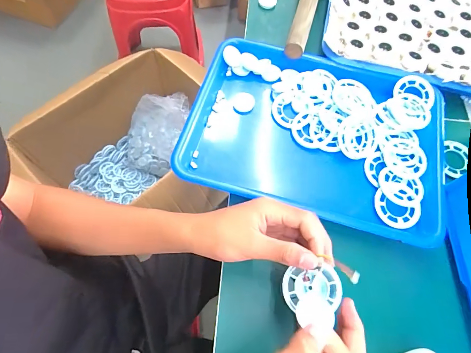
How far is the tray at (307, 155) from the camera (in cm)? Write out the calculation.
Edges: (173, 150), (445, 229)
Physical span ≈ 39.0 cm
Span in pixels = √((445 - 173)² + (229 - 150)²) = 283 px
Focal length ≈ 300 px
Depth = focal length · physical span / span in pixels = 300 · 39.0 / 283 = 41.3 cm
